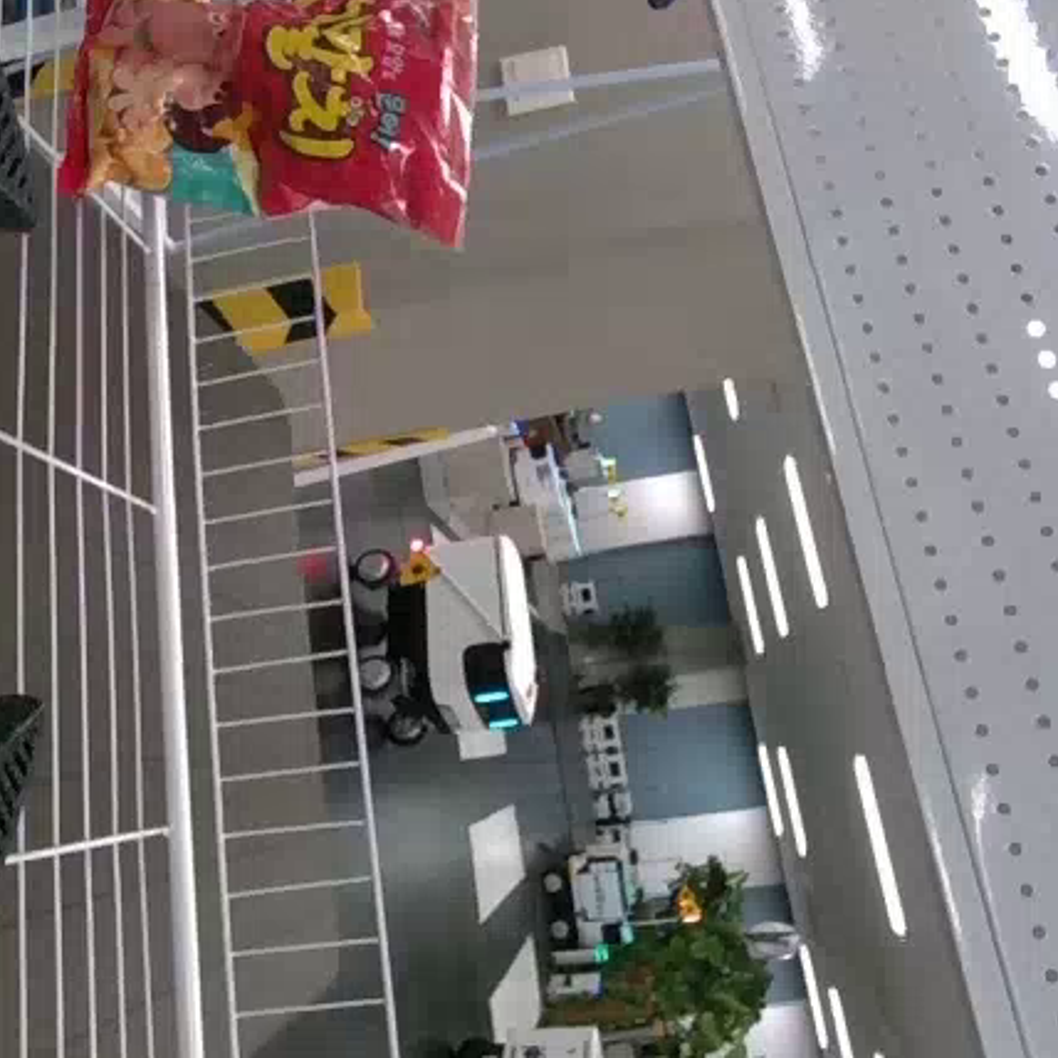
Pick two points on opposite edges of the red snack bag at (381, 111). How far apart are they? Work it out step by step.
True size ≈ 11.4 cm
Edges: (255, 111), (470, 111)
Size in the image = 470 - 255 = 215 px
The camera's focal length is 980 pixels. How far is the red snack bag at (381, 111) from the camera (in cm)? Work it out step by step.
Distance = focal length * true size / size in the image = 980 * 11.4 / 215 = 52.0 cm
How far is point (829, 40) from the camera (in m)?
0.521
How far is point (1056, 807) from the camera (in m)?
0.404
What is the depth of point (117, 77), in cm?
49.5
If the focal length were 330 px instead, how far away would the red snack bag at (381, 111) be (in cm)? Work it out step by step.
Distance = focal length * true size / size in the image = 330 * 11.4 / 215 = 17.5 cm
